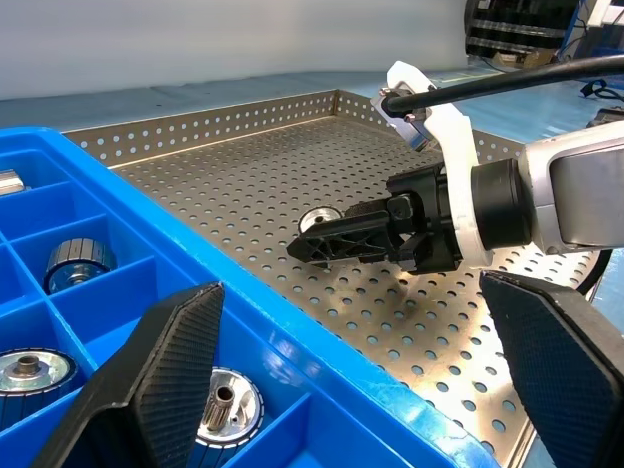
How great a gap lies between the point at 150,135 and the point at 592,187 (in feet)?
1.27

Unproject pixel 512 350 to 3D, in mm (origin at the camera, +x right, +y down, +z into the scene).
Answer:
(46, 27, 90)

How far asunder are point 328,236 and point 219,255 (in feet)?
0.30

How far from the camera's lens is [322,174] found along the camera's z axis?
42.2 centimetres

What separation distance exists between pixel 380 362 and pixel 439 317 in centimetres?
5.7

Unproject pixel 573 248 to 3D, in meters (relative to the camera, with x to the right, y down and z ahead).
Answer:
(0.119, 0.007, 0.177)

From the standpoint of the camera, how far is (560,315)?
7.3 centimetres

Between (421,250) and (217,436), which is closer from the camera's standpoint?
(217,436)

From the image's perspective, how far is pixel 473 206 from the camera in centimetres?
20.0

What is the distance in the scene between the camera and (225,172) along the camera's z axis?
404 mm

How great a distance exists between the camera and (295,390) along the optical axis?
0.15 metres

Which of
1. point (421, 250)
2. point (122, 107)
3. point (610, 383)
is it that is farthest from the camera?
point (122, 107)

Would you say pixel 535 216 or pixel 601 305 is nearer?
pixel 535 216

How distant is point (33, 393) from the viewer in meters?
0.14

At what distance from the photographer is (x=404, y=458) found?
11.5 centimetres

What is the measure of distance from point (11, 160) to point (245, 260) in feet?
0.56

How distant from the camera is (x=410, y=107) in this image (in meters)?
0.18

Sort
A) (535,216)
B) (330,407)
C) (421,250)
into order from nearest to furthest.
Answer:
(330,407) < (535,216) < (421,250)

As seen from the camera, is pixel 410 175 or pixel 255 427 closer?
pixel 255 427

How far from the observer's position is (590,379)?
0.208 ft

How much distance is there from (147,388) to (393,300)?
219 millimetres

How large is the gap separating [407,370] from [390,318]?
1.56 inches

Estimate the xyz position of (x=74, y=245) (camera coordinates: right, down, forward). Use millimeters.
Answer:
(-127, 6, 209)
